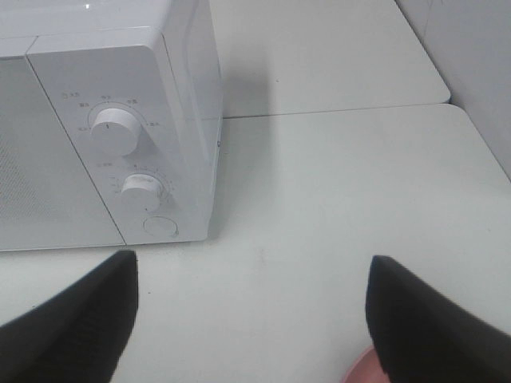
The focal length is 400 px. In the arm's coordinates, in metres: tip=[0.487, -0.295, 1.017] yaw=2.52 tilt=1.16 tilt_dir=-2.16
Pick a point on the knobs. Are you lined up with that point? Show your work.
Knobs: at (116, 132)
Spot straight below the gripper: below the image
Error right in the image ~ -0.110 m
Error up in the image ~ 0.182 m
Image right, in the arm's axes = (cos(yaw), sin(yaw)) = (cos(2.52), sin(2.52)) = (-0.813, 0.582)
Image up, in the arm's axes = (-sin(yaw), cos(yaw)) = (-0.582, -0.813)
Move = error right * image right + error up * image up = -0.110 * (-0.813, 0.582) + 0.182 * (-0.582, -0.813) = (-0.016, -0.212) m
New position = tip + move = (0.487, -0.295) + (-0.016, -0.212) = (0.471, -0.507) m
Length of the move = sqrt((-0.016)**2 + (-0.212)**2) = 0.213 m
Lined up (within 0.02 m)? 0.213 >= 0.02, so no
